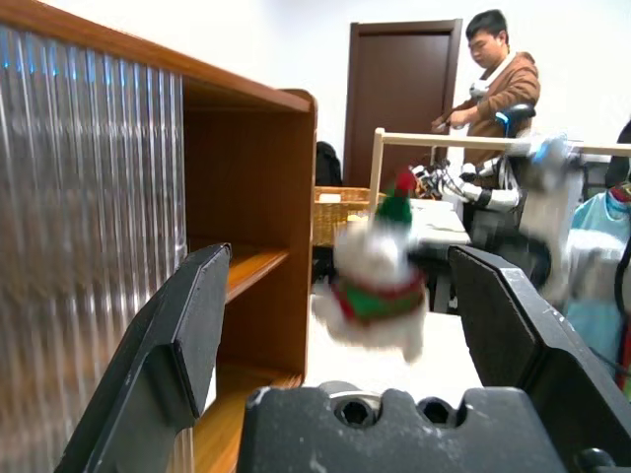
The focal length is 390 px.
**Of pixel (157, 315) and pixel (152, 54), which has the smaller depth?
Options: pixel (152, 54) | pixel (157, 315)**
pixel (157, 315)

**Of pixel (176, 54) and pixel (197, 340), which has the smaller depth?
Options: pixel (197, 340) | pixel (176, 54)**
pixel (197, 340)

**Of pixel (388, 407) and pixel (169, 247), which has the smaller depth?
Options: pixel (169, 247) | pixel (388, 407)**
pixel (388, 407)

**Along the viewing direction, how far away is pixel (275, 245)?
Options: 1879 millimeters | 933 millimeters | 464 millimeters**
464 millimeters

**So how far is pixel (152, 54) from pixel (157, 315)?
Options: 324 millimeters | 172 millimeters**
172 millimeters

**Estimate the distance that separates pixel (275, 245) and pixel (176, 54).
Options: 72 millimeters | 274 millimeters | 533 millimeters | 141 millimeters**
274 millimeters

